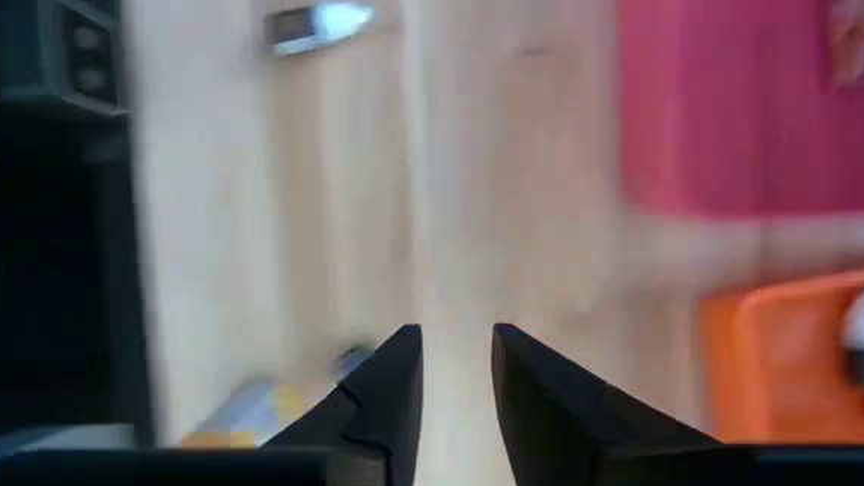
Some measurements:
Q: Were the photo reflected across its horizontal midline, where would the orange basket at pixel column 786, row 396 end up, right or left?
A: right
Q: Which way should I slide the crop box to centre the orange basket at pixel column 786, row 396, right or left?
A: right
